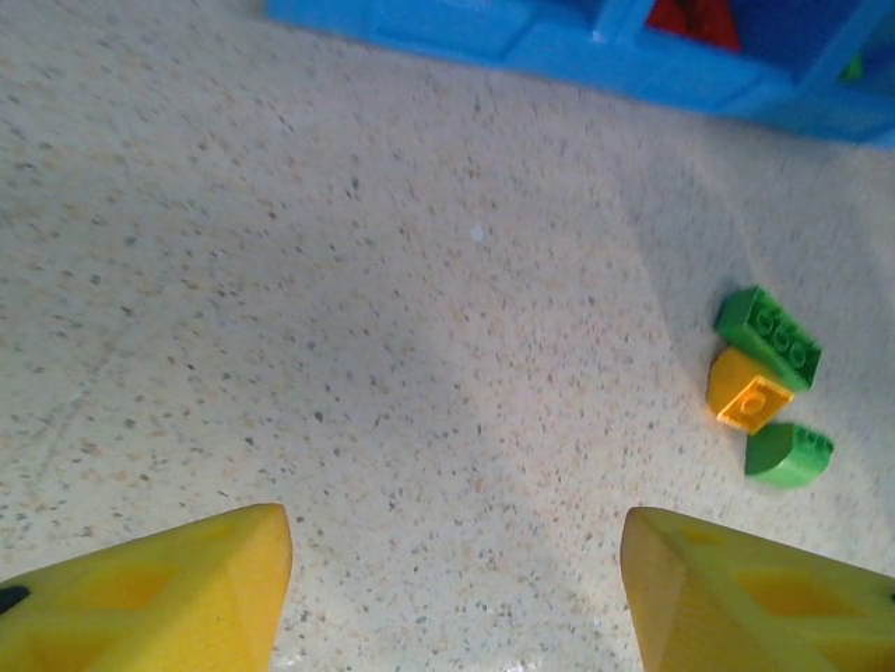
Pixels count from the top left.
length the small green brick at pixel 753,322 please
A. 257 millimetres
B. 68 millimetres
C. 500 millimetres
D. 132 millimetres
-> B
